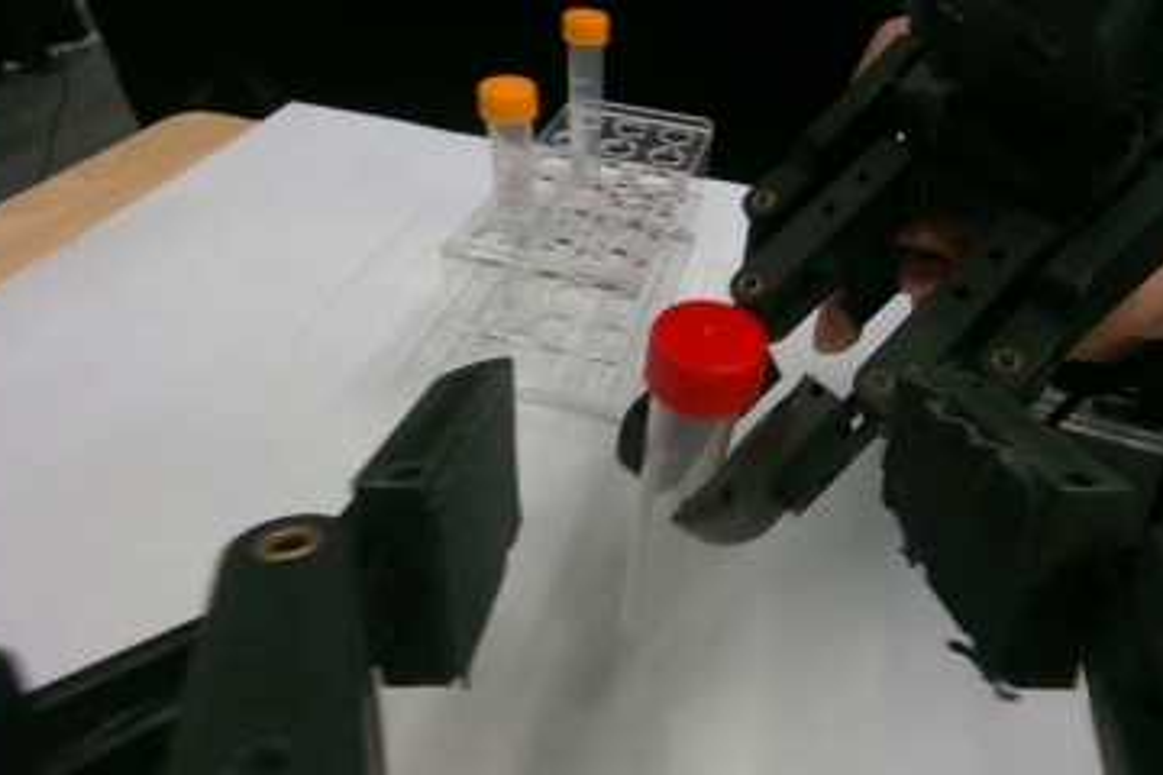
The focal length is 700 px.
A gripper closing on the red cap at (709, 337) needs an opening of about 2 cm.
The picture puts the red cap at (709, 337) at a depth of 12 cm.
